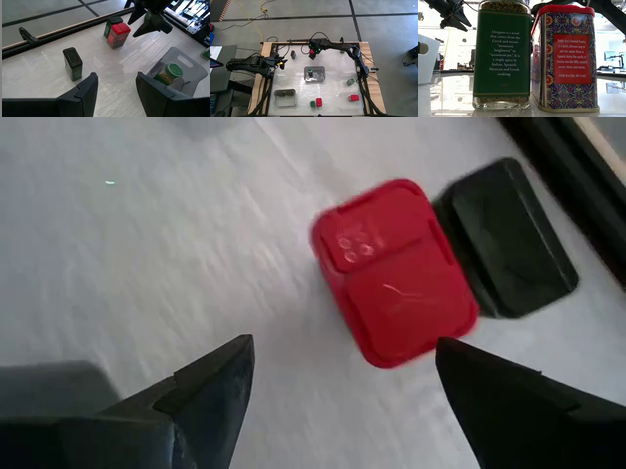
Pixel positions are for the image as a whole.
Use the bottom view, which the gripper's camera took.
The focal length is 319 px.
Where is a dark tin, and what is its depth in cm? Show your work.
Pixel: (504, 234)
Endpoints: (470, 174), (537, 310)
Apparent span = √((537 - 470)² + (310 - 174)²) = 152 px
True span ≈ 5.5 cm
Distance = focal length × true span / apparent span = 319 × 5.5 / 152 = 11.5 cm
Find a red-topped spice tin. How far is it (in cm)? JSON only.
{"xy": [397, 272], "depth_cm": 11.8}
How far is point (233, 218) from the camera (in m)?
0.209
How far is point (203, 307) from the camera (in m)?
0.208
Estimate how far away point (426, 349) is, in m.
0.117
